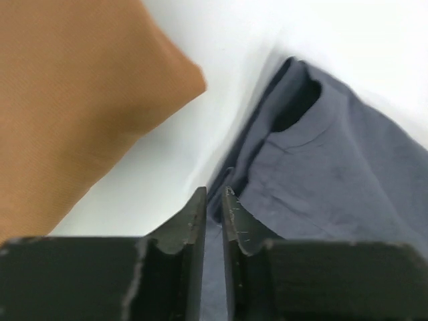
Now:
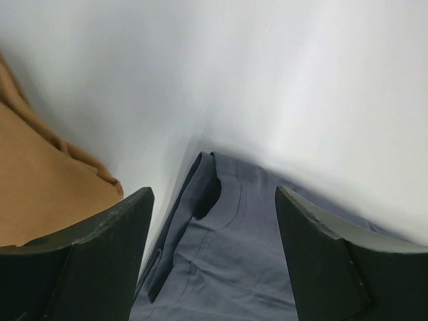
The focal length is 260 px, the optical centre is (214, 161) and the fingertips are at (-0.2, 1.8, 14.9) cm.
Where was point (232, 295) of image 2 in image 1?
[302, 231]
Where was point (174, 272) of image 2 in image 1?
[249, 189]
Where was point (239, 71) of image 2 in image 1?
out of view
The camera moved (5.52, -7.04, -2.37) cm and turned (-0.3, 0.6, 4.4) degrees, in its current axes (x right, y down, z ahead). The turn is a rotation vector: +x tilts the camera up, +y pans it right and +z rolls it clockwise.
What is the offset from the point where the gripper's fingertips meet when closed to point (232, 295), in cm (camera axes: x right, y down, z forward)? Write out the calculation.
In image 1: (302, 231)
Lens distortion: small
Without the rotation = (302, 231) rotated by (0.3, -0.6, -4.4) degrees = (304, 222)
Parallax in y = 222 − 295 = -73 px
Pixels from centre = 222 − 161 = 61 px
Depth = (focal length × move down − pixels from centre × move ahead) / parallax = (260 × (-7.04) − 61 × (-2.37)) / (-73) = (-1830.4 − (-144.57)) / (-73) = -1685.83 / (-73) = 23.1 cm
Right of the camera ≈ 1.7 cm
Down from the camera ≈ 12.1 cm
Offset = (right, down, depth) − fingertips = (1.7, 12.1, 23.1) − (-0.2, 1.8, 14.9) = (1.9, 10.3, 8.2) cm
Between the fingers? no
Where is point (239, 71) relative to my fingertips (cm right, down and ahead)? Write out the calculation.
In image 1: out of view, so can't triangulate
Estimated depth ≈ 20.2 cm
Right of the camera = (x − centre x) × depth / focal length = (239 − 214) × 20.2 / 260 = 1.9 cm
Down from the camera = (y − centre y) × depth / focal length = (71 − 161) × 20.2 / 260 = -7.0 cm
Offset = (right, down, depth) − fingertips = (1.9, -7.0, 20.2) − (-0.2, 1.8, 14.9) = (2.1, -8.8, 5.3) cm
Between the fingers? no
